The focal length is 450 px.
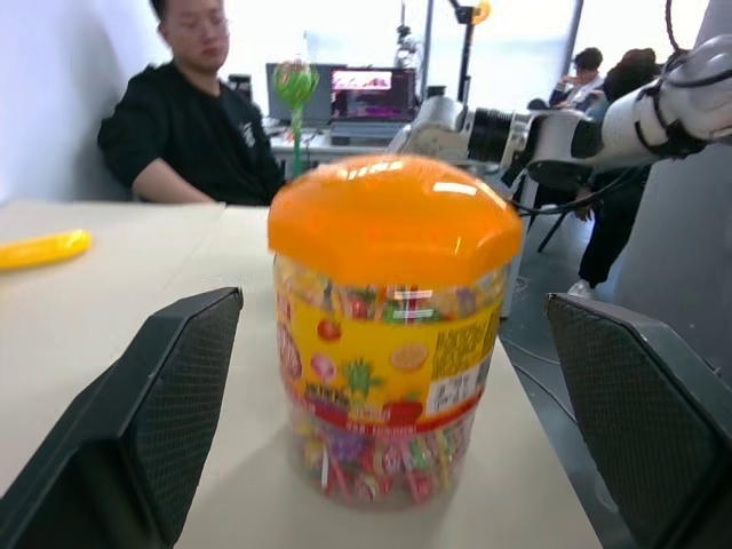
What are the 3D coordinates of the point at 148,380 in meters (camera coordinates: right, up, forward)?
(-0.030, -0.015, 0.062)

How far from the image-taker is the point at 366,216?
0.200 m

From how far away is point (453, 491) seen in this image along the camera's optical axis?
0.308 meters

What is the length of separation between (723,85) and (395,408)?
36.0 cm

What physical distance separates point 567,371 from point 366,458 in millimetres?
187

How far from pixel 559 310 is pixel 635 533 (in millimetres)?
45

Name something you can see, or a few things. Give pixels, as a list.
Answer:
- monitor (373, 93)

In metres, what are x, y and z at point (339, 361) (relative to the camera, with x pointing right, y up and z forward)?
(-0.013, -0.043, 0.225)

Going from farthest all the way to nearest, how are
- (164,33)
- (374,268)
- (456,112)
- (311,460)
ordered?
(164,33)
(456,112)
(311,460)
(374,268)

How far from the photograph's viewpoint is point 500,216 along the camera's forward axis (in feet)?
0.704

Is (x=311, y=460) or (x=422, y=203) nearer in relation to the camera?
(x=422, y=203)

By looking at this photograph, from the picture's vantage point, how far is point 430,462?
26.7cm

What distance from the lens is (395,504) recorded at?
0.278 m

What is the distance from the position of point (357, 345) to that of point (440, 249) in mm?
62

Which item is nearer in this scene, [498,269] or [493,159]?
[498,269]

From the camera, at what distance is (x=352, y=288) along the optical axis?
0.203 m

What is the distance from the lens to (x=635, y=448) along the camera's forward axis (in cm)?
7.0

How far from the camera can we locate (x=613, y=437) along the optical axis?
0.076 metres
